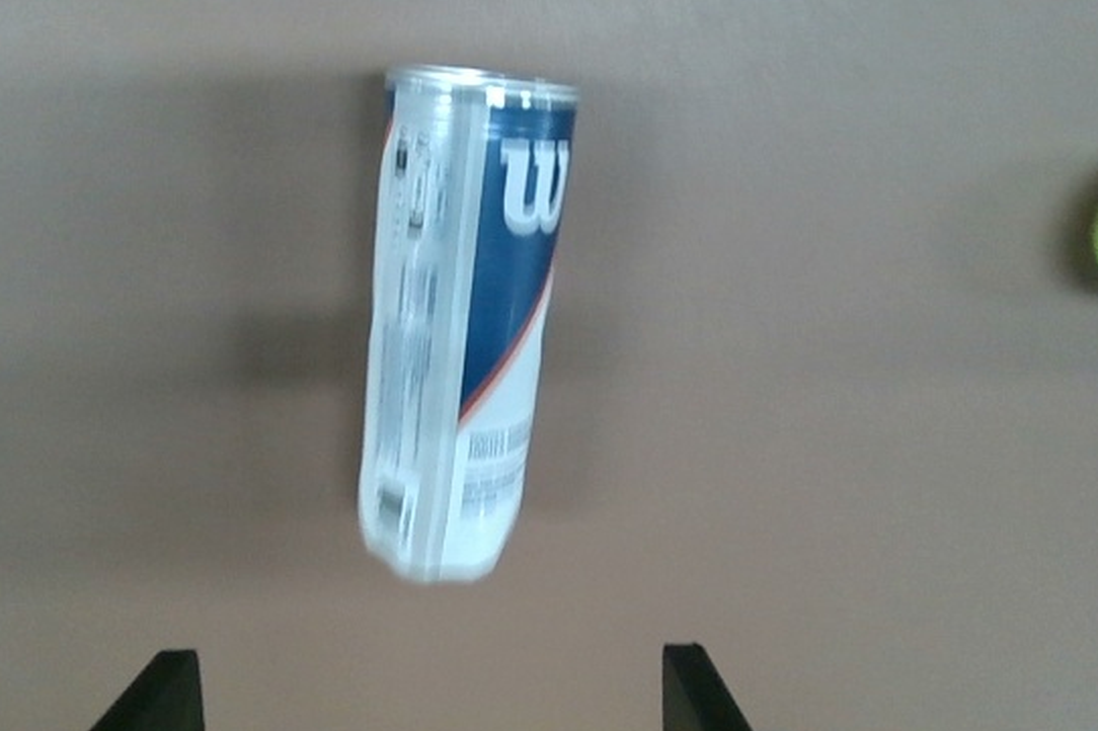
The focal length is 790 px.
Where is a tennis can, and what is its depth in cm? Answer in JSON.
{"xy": [462, 329], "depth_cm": 29.7}
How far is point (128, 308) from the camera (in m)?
0.372
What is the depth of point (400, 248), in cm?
29.5
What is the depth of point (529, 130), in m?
0.272
